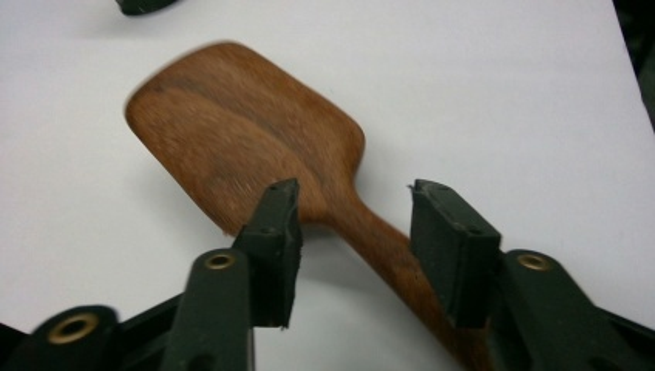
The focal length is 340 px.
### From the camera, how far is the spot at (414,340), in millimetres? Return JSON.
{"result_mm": 134}

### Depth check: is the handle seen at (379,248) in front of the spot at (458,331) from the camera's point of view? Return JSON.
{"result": false}

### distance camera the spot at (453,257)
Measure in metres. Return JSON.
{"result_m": 0.07}

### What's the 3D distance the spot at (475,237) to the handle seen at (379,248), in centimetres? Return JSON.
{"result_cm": 6}

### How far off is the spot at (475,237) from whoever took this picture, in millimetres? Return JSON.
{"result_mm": 70}

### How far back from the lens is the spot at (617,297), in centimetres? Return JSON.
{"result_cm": 13}

